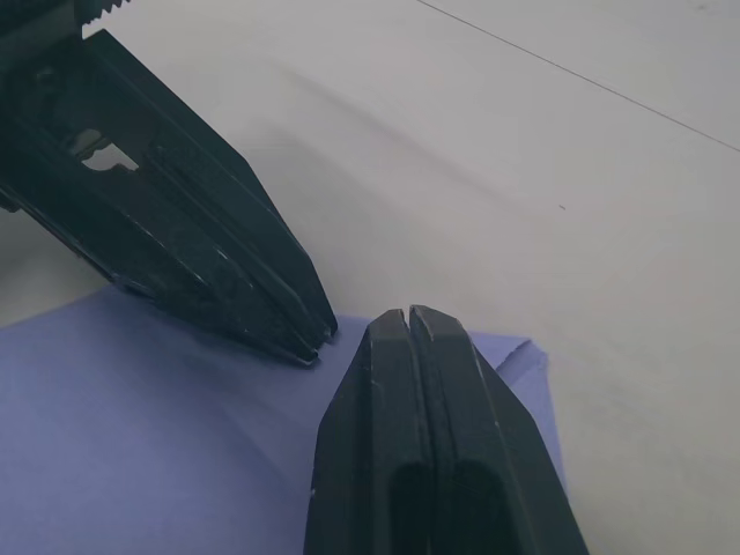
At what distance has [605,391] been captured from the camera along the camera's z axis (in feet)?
0.340

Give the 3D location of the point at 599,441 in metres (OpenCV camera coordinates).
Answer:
(0.049, 0.036, 0.096)

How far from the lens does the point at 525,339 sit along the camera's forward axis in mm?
110

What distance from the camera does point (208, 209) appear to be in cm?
9.3

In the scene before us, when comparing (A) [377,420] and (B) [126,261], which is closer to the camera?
(A) [377,420]

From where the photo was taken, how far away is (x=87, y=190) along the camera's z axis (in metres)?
0.088

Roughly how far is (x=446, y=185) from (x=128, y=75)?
0.095 meters

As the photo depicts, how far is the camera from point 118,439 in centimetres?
9.1

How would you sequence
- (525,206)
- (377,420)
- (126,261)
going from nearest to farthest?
(377,420) < (126,261) < (525,206)

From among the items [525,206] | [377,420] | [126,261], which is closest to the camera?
[377,420]

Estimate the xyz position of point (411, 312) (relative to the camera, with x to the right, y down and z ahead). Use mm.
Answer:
(8, 7, 85)

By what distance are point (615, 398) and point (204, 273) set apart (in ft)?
0.310

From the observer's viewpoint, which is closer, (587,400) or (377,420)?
(377,420)

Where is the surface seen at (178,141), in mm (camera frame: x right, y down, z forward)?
(-41, -28, 95)

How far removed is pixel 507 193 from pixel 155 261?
109 millimetres

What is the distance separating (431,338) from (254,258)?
0.041 metres

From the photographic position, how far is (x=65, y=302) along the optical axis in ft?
0.348

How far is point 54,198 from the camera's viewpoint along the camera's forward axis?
0.086 meters

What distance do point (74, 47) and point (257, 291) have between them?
62 mm

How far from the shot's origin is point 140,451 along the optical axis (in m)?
0.090

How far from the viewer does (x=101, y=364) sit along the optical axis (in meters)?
0.099

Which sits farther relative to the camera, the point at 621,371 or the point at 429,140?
the point at 429,140
